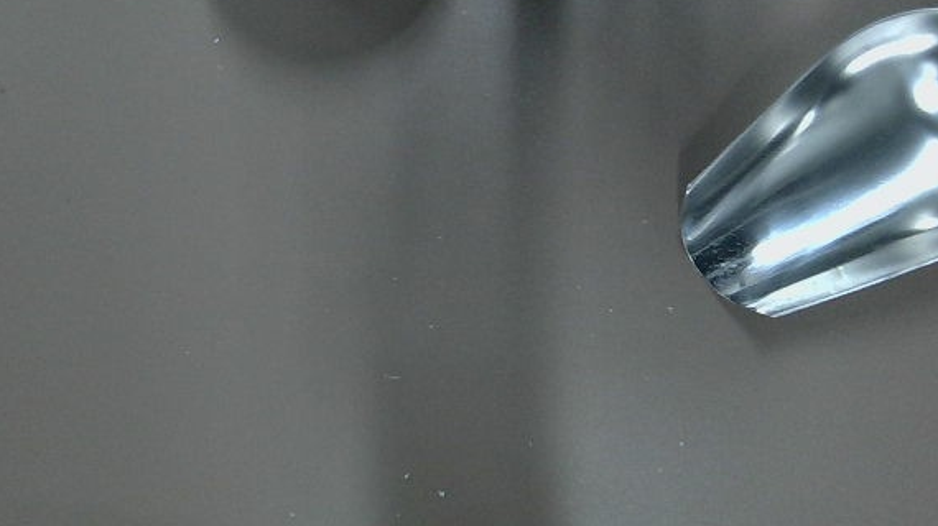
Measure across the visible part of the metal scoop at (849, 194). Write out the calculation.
Actual size ≈ 9.3 cm
Endpoints: (805, 74), (881, 279)
Size in pixels = √((881 − 805)² + (279 − 74)²) = 219 px
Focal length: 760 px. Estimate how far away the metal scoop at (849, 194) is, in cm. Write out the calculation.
Depth = focal length × actual size ÷ size in pixels = 760 × 9.3 ÷ 219 = 32.3 cm
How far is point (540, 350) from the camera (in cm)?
36.9
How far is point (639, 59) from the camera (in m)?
0.360
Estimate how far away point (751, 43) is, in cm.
35.1
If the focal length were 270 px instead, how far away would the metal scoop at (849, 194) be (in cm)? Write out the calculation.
Depth = focal length × actual size ÷ size in pixels = 270 × 9.3 ÷ 219 = 11.5 cm
